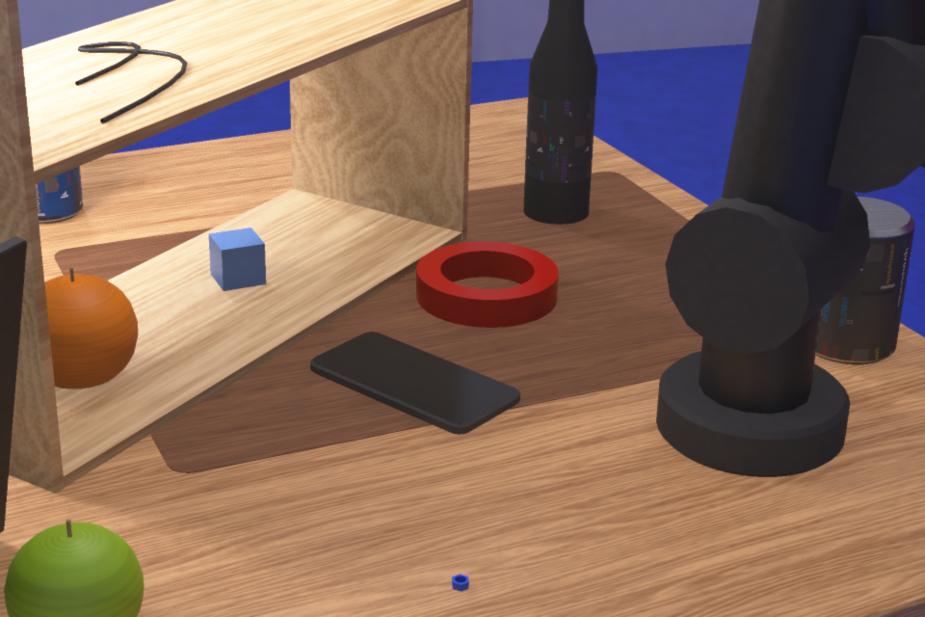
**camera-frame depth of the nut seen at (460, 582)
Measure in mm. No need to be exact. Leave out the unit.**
953

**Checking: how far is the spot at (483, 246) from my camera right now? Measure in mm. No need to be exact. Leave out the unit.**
1352

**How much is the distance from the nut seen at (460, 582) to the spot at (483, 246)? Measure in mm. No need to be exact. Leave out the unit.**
453

